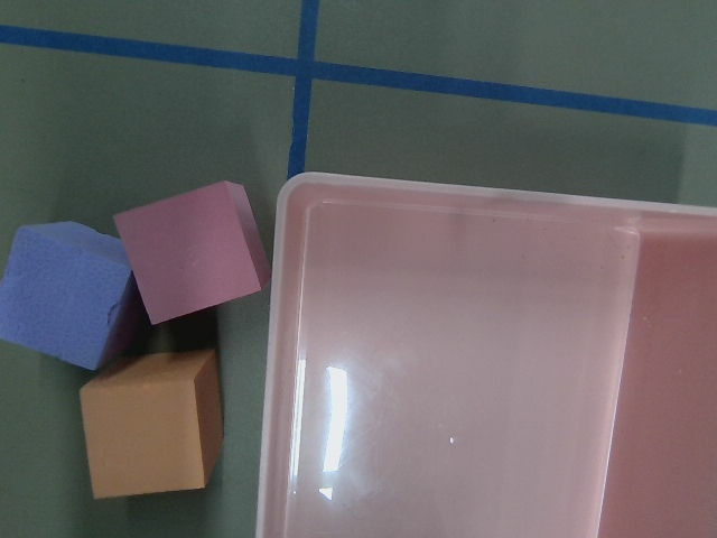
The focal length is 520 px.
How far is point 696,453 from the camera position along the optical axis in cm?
28.8

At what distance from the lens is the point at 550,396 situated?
0.348 meters

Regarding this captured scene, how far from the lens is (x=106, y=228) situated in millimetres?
316

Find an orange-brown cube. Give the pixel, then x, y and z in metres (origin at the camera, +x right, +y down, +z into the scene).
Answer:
(151, 423), at (-0.110, 0.083, 0.275)

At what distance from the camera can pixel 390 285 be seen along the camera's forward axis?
0.332 meters

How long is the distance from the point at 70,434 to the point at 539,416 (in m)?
0.307

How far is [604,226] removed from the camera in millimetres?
337

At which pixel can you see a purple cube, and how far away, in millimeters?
[62,294], 263 millimeters

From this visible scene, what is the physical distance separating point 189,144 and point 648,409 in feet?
1.077

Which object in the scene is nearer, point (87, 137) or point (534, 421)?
point (87, 137)

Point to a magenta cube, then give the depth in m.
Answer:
(189, 253), 0.263 m

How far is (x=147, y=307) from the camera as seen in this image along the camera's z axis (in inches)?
10.45

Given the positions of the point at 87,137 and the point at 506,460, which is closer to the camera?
the point at 87,137

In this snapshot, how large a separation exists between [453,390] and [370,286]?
0.294 ft

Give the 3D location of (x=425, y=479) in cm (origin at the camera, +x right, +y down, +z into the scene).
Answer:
(4.5, 14.3, 34.9)

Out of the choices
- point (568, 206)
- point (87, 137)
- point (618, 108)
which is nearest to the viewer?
point (568, 206)

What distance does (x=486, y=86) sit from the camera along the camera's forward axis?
1.061 ft

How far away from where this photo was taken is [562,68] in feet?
1.069

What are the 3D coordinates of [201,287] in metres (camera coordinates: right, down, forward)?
(-0.081, 0.010, 0.265)

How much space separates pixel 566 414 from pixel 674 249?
12.7 cm
